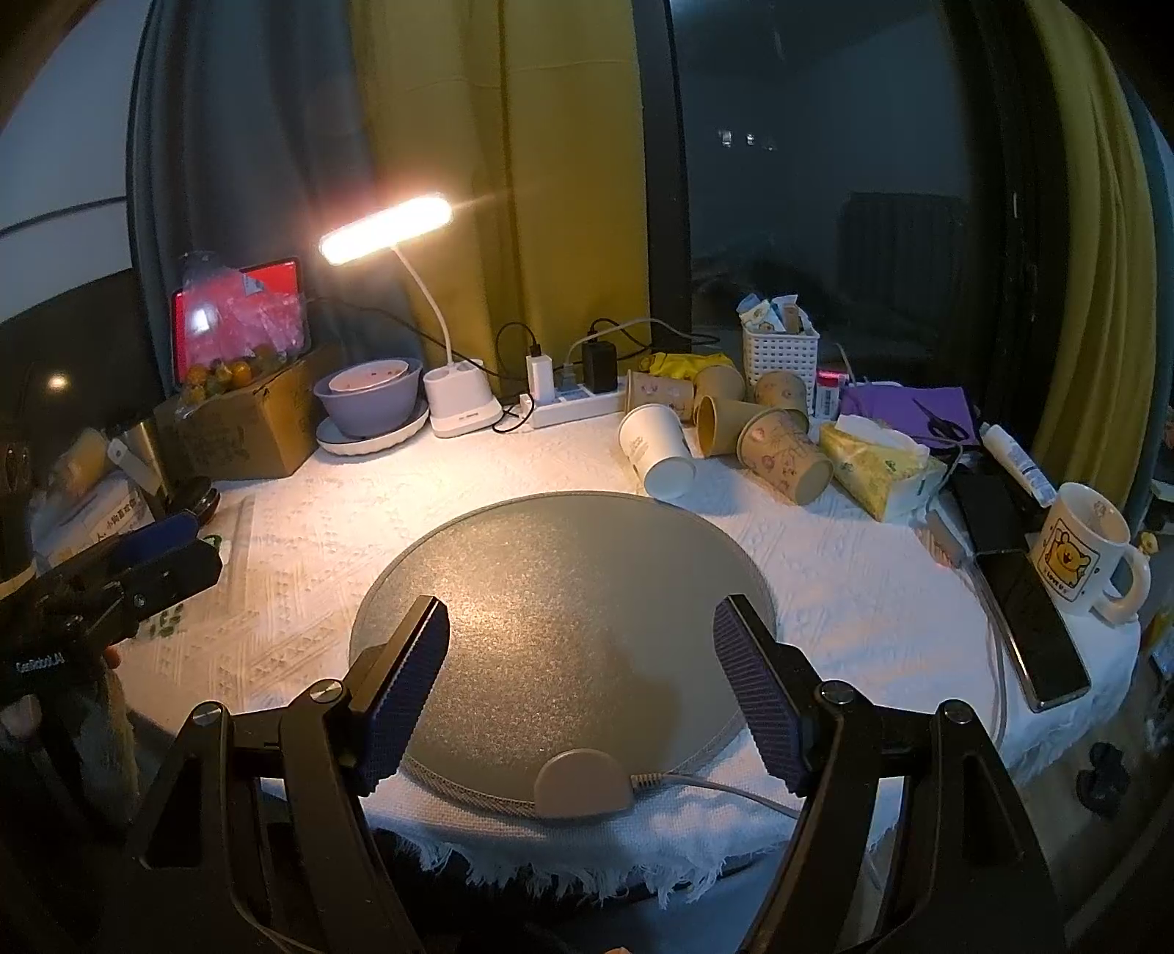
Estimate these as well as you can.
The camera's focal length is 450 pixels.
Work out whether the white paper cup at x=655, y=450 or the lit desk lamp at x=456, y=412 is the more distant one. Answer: the lit desk lamp
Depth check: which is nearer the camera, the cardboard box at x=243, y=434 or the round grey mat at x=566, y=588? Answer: the round grey mat
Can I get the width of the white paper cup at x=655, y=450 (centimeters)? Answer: roughly 5.6 centimeters
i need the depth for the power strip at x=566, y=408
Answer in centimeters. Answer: roughly 58.7 centimeters
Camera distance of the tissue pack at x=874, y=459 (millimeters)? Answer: roughly 348 millimeters
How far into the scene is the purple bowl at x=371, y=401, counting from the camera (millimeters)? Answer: roughly 529 millimeters
